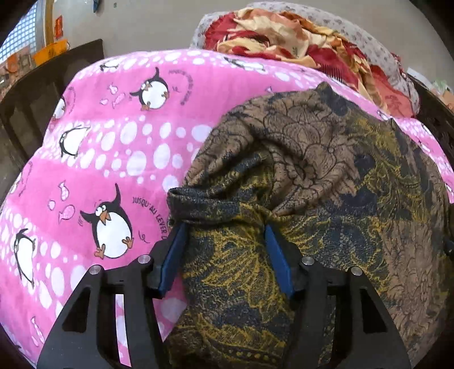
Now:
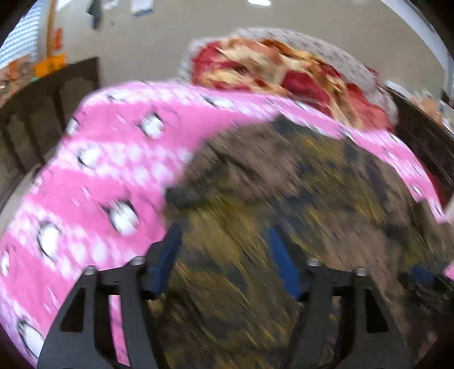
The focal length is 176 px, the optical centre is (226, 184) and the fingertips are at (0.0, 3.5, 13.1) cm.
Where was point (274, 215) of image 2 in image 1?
[327, 223]
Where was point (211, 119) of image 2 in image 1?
[235, 82]
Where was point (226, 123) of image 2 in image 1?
[257, 88]
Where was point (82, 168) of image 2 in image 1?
[63, 157]
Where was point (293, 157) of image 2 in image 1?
[349, 140]
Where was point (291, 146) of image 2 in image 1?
[344, 125]
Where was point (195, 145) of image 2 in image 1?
[213, 115]
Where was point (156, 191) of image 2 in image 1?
[155, 184]
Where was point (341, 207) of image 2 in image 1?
[399, 212]
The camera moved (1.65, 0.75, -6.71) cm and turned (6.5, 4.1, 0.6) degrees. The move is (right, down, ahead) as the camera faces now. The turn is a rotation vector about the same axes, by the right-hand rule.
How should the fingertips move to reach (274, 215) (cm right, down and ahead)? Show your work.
In image 1: (327, 223)
Lens distortion: too large to triangulate
Depth by eye ≈ 16.6 cm
Right of the camera ≈ 4.8 cm
Down from the camera ≈ 3.0 cm
From the fingertips = (right, down, depth) − fingertips = (4.8, 3.0, 16.6) − (0.0, 3.5, 13.1) = (4.8, -0.5, 3.5) cm
Is that point where the fingertips would close? no
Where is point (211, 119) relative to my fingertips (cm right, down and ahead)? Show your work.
In image 1: (235, 82)
Lens distortion: too large to triangulate
Depth by eye ≈ 22.1 cm
Right of the camera ≈ -1.9 cm
Down from the camera ≈ -8.7 cm
From the fingertips = (right, down, depth) − fingertips = (-1.9, -8.7, 22.1) − (0.0, 3.5, 13.1) = (-1.9, -12.2, 9.0) cm
Is that point where the fingertips would close? no
